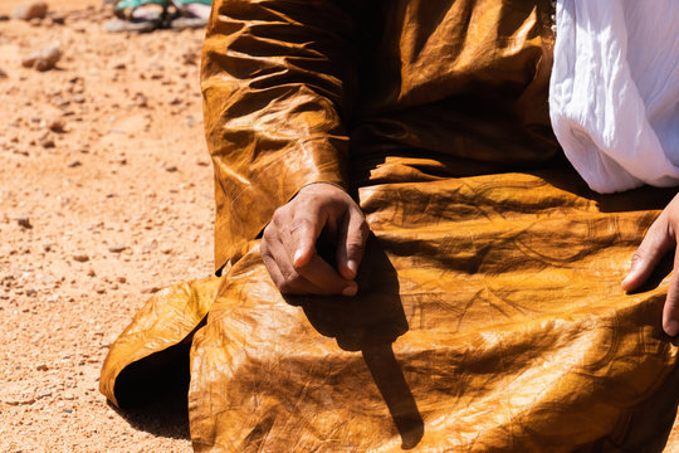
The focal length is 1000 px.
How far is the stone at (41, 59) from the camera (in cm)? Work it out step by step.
Edge pixels: (22, 66), (61, 51)
Actual size ≈ 22.5 cm
Size in the image = √((61 − 22)² + (66 − 51)²) = 42 px
Distance = focal length × actual size / size in the image = 1000 × 22.5 / 42 = 535.7 cm
